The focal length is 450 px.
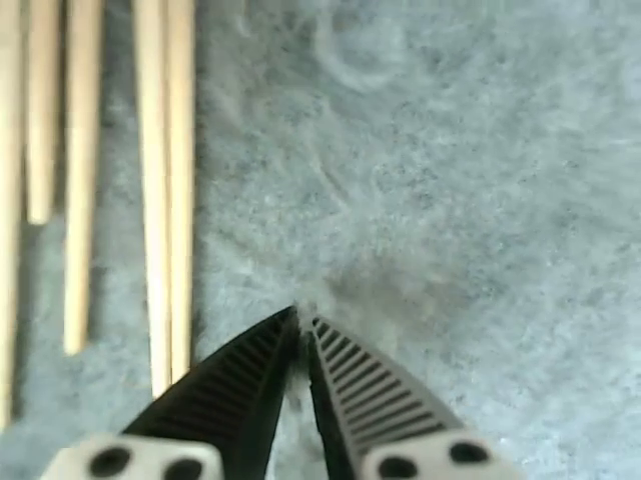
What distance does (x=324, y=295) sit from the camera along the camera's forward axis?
5.47 inches

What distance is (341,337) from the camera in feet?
0.367

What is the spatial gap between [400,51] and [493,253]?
6.8 centimetres

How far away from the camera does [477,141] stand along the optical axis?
0.123m

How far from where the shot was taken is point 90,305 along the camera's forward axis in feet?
0.424

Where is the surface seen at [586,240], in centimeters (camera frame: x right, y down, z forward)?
(8.4, 0.0, 14.4)

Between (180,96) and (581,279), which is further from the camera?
(581,279)

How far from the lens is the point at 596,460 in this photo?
20.0cm

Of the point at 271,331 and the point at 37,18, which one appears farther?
the point at 271,331

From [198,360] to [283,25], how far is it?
10.1cm

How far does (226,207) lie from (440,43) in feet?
0.221

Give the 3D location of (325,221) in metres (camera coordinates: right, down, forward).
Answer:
(0.001, -0.005, 0.127)

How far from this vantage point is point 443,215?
0.433ft

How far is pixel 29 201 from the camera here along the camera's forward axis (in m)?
0.110

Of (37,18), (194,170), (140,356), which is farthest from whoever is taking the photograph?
(140,356)

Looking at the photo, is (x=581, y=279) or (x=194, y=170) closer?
(x=194, y=170)

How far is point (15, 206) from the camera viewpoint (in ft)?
0.363

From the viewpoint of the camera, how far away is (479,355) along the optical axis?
161 mm

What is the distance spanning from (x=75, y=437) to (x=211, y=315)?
6.7 centimetres

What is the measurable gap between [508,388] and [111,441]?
5.66 inches

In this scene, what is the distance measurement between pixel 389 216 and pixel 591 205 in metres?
0.063

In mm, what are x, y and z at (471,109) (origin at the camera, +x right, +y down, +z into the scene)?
(39, -34, 118)

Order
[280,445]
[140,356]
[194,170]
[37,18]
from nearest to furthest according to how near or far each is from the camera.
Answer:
1. [37,18]
2. [194,170]
3. [140,356]
4. [280,445]
